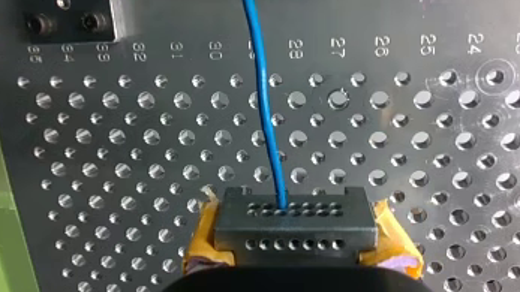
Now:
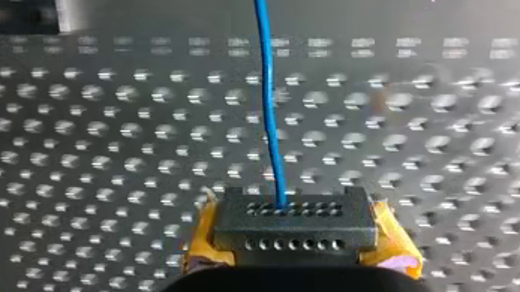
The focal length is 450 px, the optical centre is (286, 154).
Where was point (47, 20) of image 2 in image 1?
[102, 26]
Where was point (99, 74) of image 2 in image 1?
[156, 80]
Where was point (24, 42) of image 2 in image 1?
[71, 51]
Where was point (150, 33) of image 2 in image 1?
[205, 38]
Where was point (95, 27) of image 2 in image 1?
[148, 33]
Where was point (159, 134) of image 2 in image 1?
[213, 139]
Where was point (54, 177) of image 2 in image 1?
[103, 187]
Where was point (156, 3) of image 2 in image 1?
[212, 7]
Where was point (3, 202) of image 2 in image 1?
[49, 215]
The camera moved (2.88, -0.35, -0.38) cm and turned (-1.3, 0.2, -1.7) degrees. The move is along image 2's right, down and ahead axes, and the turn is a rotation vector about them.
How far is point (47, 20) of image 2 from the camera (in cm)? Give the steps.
Match in image 1: (102, 26)
Lens distortion: small
With the camera's turn undone = (102, 26) rotated by (1.3, -0.2, 1.7) degrees = (103, 9)
Shift in x = 103 − 47 = 56 px
Pixels from centre = 103 − 286 = -183 px
Depth = (focal length × move right − pixels from centre × move ahead) / shift = (450 × 2.88 − (-183) × (-0.38)) / 56 = (1296 − 69.54) / 56 = 1226.46 / 56 = 21.9 cm
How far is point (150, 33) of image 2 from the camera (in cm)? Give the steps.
Match in image 1: (205, 38)
Lens distortion: small
With the camera's turn undone = (205, 38) rotated by (1.3, -0.2, 1.7) degrees = (207, 25)
Shift in x = 207 − 150 = 57 px
Pixels from centre = 207 − 286 = -79 px
Depth = (focal length × move right − pixels from centre × move ahead) / shift = (450 × 2.88 − (-79) × (-0.38)) / 57 = (1296 − 30.02) / 57 = 1265.98 / 57 = 22.2 cm
